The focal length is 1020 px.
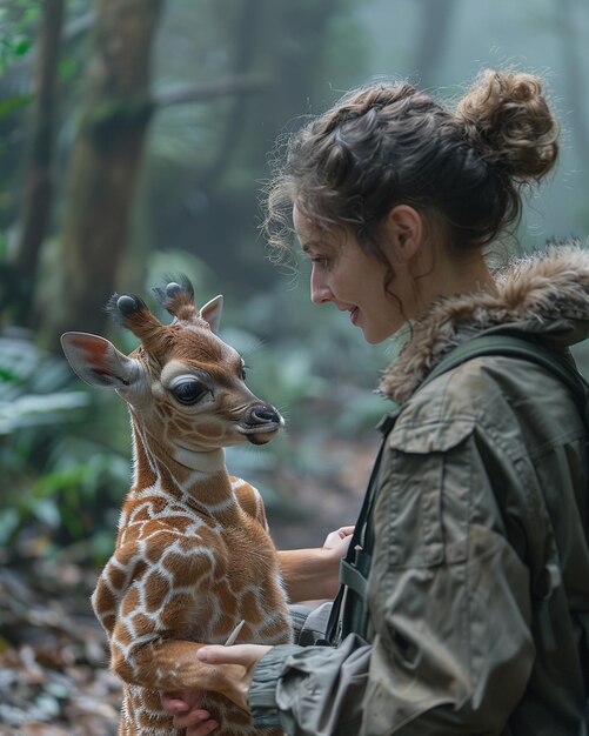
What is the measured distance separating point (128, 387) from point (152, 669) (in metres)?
0.65

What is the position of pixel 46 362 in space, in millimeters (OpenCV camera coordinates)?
(-1703, -36, 6992)

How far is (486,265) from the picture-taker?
2213 mm

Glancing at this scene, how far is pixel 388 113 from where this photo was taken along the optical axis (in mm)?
2102

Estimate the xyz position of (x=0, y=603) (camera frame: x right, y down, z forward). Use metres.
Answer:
(-1.56, 1.25, 5.39)

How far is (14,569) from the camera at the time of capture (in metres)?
6.23

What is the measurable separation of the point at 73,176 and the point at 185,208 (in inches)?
134

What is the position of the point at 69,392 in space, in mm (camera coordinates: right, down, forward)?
(-1556, 167, 7059)

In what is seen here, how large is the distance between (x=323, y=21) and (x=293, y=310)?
3453 millimetres

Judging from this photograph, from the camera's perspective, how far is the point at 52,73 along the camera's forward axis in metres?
7.39

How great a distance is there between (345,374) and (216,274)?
180cm

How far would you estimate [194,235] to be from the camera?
437 inches

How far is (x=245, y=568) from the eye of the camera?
7.80 ft

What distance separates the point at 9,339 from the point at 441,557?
5.93m

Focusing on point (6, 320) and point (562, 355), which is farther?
point (6, 320)

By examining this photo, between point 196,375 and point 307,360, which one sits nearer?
point 196,375

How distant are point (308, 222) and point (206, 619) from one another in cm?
91

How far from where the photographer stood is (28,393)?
6.74m

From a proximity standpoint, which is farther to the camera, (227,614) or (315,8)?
(315,8)

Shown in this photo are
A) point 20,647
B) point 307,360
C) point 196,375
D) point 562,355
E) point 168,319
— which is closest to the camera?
point 562,355

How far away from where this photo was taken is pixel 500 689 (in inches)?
65.2

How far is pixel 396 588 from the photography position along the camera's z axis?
1.73 m

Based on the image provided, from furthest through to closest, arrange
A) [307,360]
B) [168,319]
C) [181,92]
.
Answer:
[307,360] > [181,92] > [168,319]
